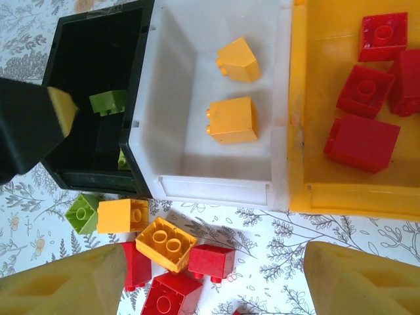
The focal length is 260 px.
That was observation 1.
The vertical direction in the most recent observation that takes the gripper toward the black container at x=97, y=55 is up.
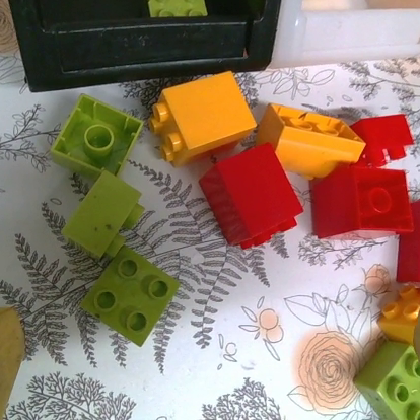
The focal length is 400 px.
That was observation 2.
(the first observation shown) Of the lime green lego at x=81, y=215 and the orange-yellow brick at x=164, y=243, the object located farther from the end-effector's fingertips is the lime green lego.
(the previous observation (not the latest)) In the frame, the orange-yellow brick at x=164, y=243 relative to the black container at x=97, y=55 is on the right.
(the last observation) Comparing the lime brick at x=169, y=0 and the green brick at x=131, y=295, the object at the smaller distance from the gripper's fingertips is the green brick.
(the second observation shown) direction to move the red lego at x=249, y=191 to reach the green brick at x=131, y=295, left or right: left
